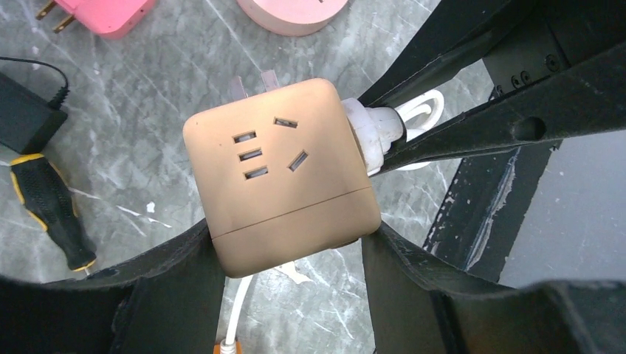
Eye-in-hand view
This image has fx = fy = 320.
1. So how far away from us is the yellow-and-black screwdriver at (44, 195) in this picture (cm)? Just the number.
20.3
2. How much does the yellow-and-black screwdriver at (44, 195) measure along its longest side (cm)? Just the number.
8.5
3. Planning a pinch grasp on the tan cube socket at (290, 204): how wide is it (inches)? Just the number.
2.1
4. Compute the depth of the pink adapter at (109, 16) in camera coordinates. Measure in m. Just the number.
0.214
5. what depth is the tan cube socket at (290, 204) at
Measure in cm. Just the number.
9.9
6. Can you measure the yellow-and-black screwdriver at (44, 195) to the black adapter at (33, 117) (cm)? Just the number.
4.9
